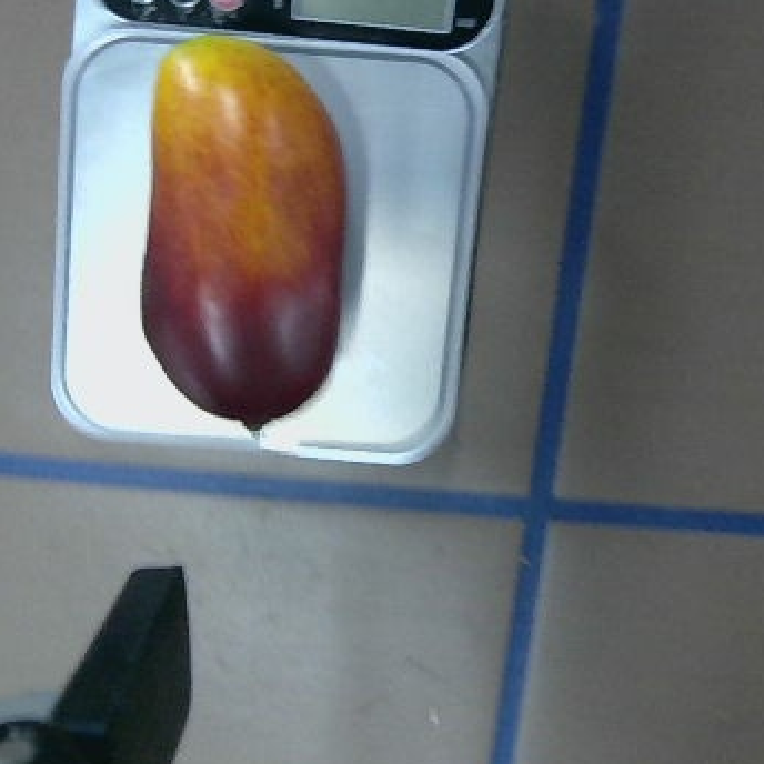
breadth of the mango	6 centimeters
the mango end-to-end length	11 centimeters
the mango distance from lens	30 centimeters
